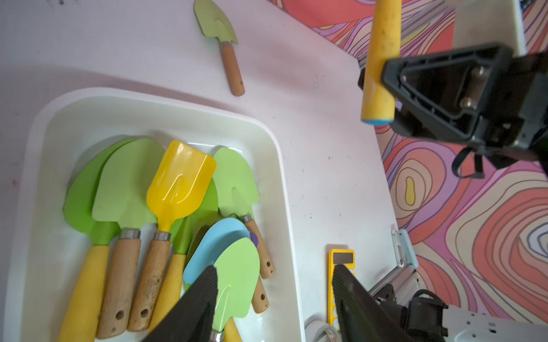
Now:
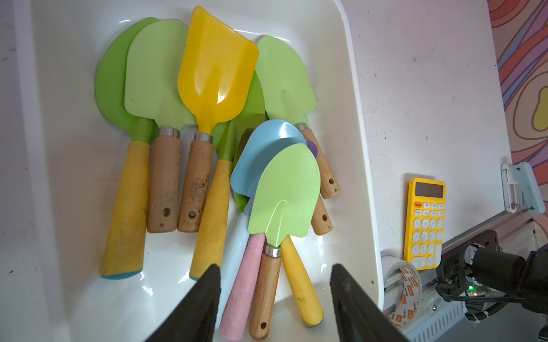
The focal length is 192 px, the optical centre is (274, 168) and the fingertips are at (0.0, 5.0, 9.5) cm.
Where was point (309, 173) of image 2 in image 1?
[251, 261]
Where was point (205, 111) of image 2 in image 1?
[167, 212]
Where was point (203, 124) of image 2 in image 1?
[163, 223]
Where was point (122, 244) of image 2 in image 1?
out of view
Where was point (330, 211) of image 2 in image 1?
[268, 288]
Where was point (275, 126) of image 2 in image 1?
[226, 223]
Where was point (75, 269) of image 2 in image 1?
out of view
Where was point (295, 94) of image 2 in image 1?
[242, 190]
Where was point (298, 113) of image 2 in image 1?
[245, 205]
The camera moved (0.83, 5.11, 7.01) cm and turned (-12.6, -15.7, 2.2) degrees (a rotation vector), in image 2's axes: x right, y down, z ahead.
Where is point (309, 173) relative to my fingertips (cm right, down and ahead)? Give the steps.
Same point in image 1: (251, 261)
Lens distortion: small, but non-square pixels can throw off triangulation
Depth by eye: about 20.1 cm
Right of the camera = (x - centre x) * depth / focal length = (309 - 274) * 20.1 / 192 = 3.7 cm
Down from the camera = (y - centre y) * depth / focal length = (173 - 168) * 20.1 / 192 = 0.5 cm
Offset = (right, down, depth) - fingertips = (3.7, 0.5, 20.1) - (0.0, 5.0, 9.5) = (3.7, -4.5, 10.6) cm
Between the fingers? no
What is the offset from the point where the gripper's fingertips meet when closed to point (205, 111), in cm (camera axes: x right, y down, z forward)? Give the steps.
Same point in image 1: (167, 212)
Lens distortion: small, but non-square pixels can throw off triangulation
Depth by eye: about 19.0 cm
Right of the camera: about -6.8 cm
Down from the camera: about -5.3 cm
Offset = (right, down, depth) - fingertips = (-6.8, -5.3, 19.0) - (0.0, 5.0, 9.5) = (-6.8, -10.3, 9.5) cm
Between the fingers? no
